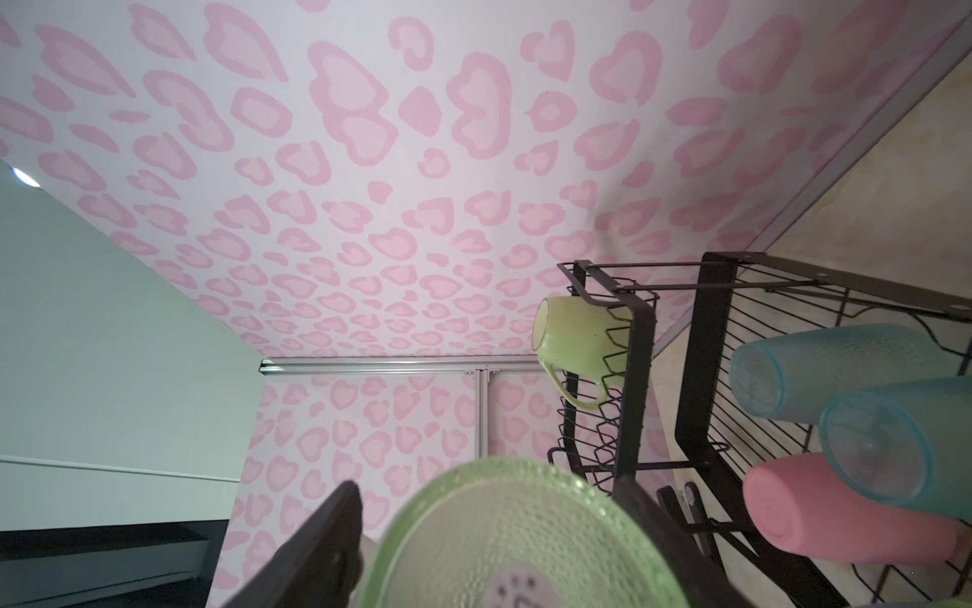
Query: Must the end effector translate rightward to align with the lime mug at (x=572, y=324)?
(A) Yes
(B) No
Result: A
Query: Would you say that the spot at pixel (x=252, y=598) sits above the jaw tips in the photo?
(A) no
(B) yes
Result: A
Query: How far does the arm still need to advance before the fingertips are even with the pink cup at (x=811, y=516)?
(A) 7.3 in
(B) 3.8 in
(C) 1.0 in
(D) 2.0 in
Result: B
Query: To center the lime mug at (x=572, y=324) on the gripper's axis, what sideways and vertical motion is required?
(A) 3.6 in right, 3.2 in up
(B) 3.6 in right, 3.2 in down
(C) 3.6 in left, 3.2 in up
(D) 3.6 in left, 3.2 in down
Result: B
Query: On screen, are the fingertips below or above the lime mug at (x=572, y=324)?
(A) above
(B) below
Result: B
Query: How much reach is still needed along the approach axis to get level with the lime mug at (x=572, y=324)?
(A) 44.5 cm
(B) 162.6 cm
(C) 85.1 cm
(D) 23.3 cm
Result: D
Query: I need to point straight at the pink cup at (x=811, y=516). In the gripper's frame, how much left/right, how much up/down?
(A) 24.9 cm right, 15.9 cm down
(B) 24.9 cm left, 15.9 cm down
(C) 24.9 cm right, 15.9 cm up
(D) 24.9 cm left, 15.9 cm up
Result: A
